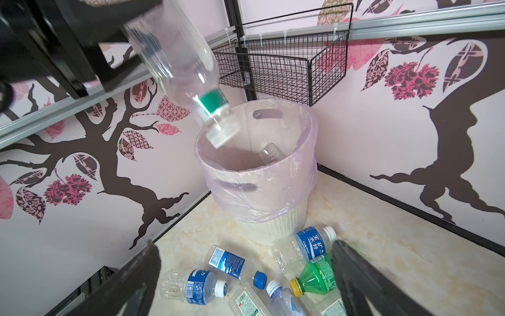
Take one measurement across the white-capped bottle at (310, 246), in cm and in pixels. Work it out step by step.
Real size ≈ 16.4 cm
Opposite edges: (276, 262), (336, 235)
Size in pixels = √((336 − 276)² + (262 − 235)²) = 66 px
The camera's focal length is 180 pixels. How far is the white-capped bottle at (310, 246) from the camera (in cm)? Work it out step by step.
Depth = focal length × real size / size in pixels = 180 × 16.4 / 66 = 44.7 cm
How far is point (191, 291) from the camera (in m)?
0.407
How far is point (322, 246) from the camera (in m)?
0.417
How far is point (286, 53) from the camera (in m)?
0.532
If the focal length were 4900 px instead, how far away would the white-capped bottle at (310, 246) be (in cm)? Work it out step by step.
Depth = focal length × real size / size in pixels = 4900 × 16.4 / 66 = 1217.6 cm
